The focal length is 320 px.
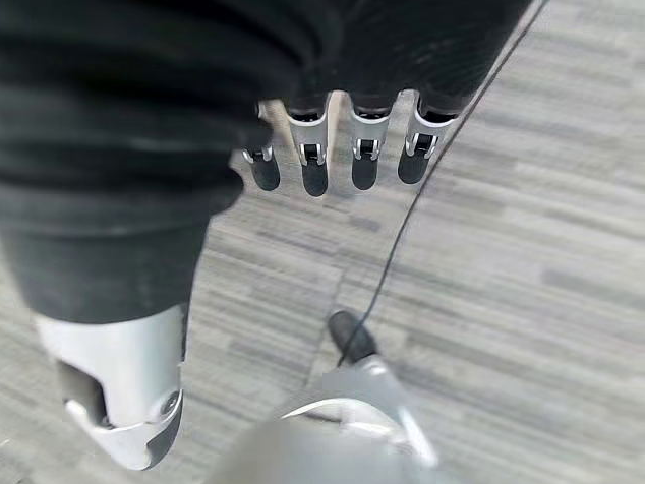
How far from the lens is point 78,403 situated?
7.3 cm

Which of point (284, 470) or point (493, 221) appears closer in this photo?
point (284, 470)

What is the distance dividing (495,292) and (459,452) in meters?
0.292

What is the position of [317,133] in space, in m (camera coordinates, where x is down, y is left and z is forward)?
(-0.052, 0.002, 0.155)

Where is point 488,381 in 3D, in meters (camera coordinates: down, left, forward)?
(0.246, -0.292, 0.562)

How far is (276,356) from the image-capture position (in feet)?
2.040

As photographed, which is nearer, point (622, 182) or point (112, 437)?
point (112, 437)

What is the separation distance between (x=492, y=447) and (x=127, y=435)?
64.8 cm

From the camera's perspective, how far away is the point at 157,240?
60mm

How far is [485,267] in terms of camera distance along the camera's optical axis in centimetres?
61.8

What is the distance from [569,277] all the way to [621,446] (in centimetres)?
28.6

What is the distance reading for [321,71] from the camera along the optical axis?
0.262 ft

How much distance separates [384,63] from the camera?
0.081m

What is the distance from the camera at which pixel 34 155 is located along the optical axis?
0.047 m

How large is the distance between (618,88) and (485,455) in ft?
2.483

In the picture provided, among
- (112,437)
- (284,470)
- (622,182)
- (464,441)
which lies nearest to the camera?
(112,437)

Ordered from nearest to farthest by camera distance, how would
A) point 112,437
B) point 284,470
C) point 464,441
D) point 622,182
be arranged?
point 112,437 → point 284,470 → point 464,441 → point 622,182

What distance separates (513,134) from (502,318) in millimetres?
371

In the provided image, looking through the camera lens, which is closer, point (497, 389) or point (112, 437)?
point (112, 437)

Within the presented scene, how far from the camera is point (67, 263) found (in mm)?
55

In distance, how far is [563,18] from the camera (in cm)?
72.9

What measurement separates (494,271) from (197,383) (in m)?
0.625

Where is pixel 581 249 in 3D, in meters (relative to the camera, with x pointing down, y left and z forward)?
(0.015, -0.475, 0.607)
